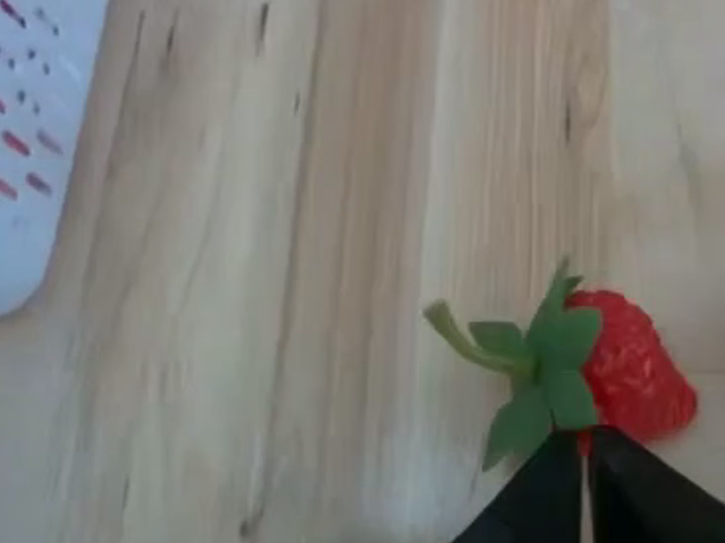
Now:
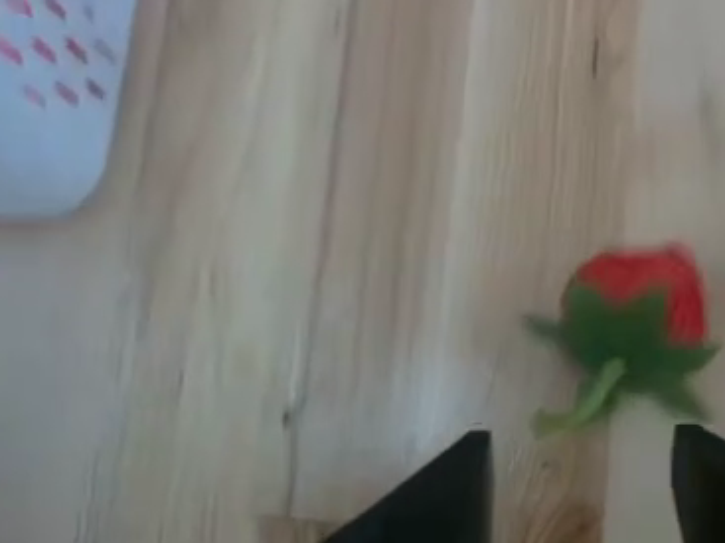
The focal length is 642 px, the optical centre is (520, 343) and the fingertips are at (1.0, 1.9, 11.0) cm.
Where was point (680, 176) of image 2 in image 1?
[668, 237]
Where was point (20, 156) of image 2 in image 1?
out of view
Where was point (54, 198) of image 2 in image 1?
out of view
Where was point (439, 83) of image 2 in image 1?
[404, 154]
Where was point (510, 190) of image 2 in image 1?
[484, 262]
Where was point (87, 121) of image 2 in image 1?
[28, 218]
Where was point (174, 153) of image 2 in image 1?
[124, 247]
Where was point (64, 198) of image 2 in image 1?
[2, 300]
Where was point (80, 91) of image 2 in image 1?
[19, 186]
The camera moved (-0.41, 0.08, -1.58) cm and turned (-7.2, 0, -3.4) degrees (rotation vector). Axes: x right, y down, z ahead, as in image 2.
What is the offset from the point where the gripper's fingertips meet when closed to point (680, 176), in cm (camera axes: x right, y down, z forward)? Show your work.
Same point in image 1: (668, 237)
Lens distortion: small
Corrected for the turn = (668, 237) rotated by (7.2, 0, 3.4) degrees = (681, 161)
Shift in y = 161 - 176 = -15 px
Pixels from centre = 161 - 343 = -182 px
Depth = (focal length · move down - pixels from centre · move ahead) / shift = (642 · 0.08 - (-182) · (-1.58)) / (-15) = (51.36 - 287.56) / (-15) = -236.2 / (-15) = 15.7 cm
Right of the camera = (x - centre x) · depth / focal length = (680 - 520) · 15.7 / 642 = 3.9 cm
Down from the camera = (y - centre y) · depth / focal length = (176 - 343) · 15.7 / 642 = -4.1 cm
From the fingertips = (right, down, depth) - fingertips = (3.9, -4.1, 15.7) - (1.0, 1.9, 11.0) = (2.9, -6.0, 4.7) cm
Would closing now pinch that exact spot? no
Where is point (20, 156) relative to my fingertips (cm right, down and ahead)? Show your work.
Same point in image 1: out of view, so can't triangulate
Depth by eye ≈ 14.2 cm
Right of the camera ≈ -11.2 cm
Down from the camera ≈ -4.2 cm
From the fingertips = (right, down, depth) - fingertips = (-11.2, -4.2, 14.2) - (1.0, 1.9, 11.0) = (-12.2, -6.1, 3.2) cm
Would closing now pinch that exact spot? no
